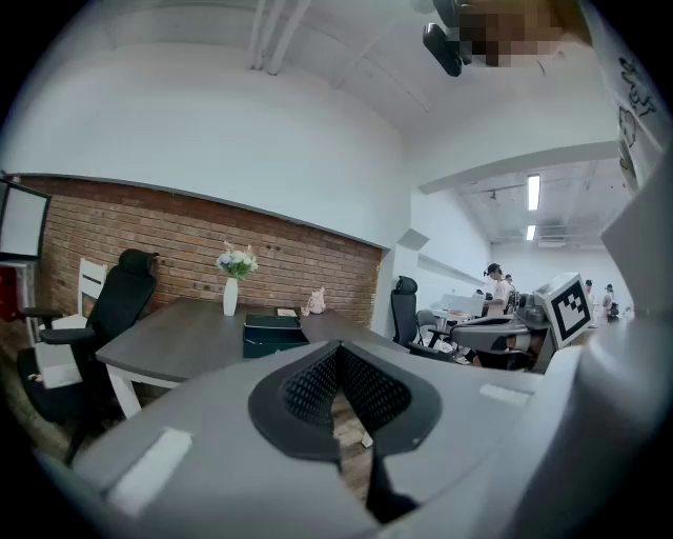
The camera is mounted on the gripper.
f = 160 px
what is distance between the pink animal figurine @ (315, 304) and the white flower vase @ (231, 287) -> Roughly 59.1 cm.
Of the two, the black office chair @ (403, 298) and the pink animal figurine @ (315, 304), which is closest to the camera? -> The pink animal figurine is closest.
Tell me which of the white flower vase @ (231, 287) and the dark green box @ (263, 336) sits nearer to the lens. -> I'd say the dark green box.
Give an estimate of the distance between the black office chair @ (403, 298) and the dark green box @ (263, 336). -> Straight line: 124.2 cm.
